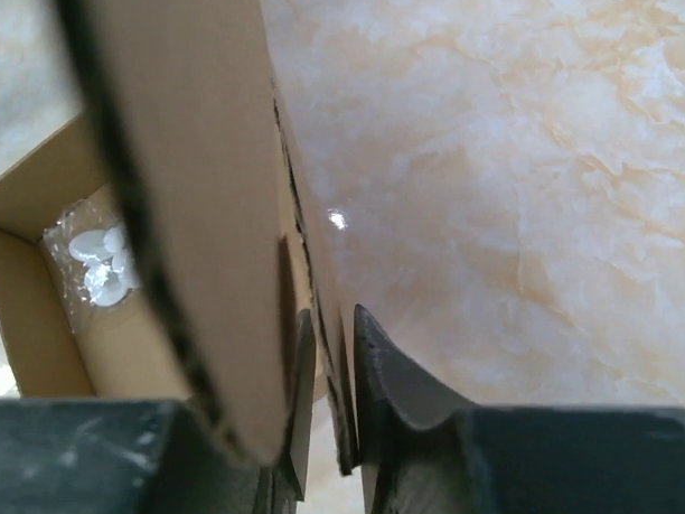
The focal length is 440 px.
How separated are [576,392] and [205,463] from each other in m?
0.262

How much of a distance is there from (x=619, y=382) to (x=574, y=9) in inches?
10.48

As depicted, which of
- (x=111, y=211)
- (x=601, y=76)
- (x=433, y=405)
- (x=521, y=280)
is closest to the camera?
(x=433, y=405)

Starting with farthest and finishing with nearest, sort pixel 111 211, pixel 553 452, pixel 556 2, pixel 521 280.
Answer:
pixel 111 211
pixel 556 2
pixel 521 280
pixel 553 452

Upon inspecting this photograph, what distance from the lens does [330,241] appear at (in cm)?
31.0

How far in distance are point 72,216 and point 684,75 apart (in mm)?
475

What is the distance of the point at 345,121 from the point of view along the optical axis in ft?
1.111

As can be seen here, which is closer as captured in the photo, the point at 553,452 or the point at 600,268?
the point at 553,452

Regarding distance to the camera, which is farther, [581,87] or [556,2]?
[556,2]

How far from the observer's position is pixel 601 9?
316 millimetres

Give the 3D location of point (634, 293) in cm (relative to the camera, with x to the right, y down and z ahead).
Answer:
(17.1, 2.2, 25.4)

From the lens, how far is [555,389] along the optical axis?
24.9 centimetres

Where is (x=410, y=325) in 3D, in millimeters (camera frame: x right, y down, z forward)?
(43, 44, 280)

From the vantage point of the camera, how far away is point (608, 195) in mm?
274

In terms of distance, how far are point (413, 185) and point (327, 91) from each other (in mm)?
112

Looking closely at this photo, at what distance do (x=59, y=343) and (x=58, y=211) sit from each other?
4.68 inches

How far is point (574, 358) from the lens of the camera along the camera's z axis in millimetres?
251

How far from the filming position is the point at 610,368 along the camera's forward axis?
9.66 inches

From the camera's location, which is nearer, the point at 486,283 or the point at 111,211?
the point at 486,283

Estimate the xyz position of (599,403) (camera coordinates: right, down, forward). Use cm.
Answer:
(14.4, 8.2, 24.1)

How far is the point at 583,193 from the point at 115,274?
13.53 inches

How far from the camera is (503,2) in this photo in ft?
1.108

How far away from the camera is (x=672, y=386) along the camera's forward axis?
235mm
